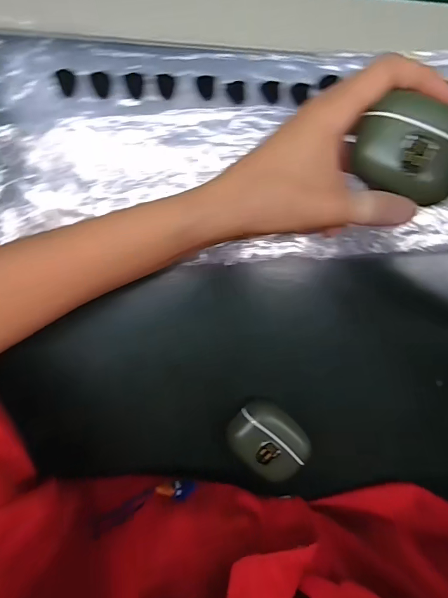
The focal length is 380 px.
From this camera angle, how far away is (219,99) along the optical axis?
10.23 inches

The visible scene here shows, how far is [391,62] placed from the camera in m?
0.178

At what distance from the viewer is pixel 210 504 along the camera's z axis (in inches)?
9.38

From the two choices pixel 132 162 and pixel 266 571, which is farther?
pixel 132 162

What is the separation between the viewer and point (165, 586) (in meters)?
0.179

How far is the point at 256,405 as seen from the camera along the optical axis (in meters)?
0.277

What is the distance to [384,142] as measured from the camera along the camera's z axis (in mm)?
187

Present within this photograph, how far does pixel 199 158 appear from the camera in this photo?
0.262 metres

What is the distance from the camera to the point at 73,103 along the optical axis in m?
0.251

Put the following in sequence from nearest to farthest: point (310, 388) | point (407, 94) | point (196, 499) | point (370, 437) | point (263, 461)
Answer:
point (407, 94) → point (196, 499) → point (263, 461) → point (370, 437) → point (310, 388)

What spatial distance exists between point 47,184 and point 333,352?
398 millimetres

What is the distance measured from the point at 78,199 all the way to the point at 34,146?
4.4 centimetres

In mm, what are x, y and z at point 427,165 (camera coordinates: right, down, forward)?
(100, -66, 186)

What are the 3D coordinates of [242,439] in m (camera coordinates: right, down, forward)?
(0.014, 0.101, 0.269)

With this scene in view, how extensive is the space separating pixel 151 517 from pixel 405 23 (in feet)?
1.919

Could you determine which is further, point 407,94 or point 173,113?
point 173,113

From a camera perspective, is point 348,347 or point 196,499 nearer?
point 196,499

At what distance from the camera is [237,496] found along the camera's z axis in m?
0.251

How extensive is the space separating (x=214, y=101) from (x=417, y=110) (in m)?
0.133

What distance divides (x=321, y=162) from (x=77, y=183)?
0.165 metres

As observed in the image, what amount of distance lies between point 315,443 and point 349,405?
0.072 metres

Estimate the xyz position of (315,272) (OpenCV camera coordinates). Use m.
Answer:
(0.123, -0.035, 0.509)

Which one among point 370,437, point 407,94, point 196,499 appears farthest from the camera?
point 370,437
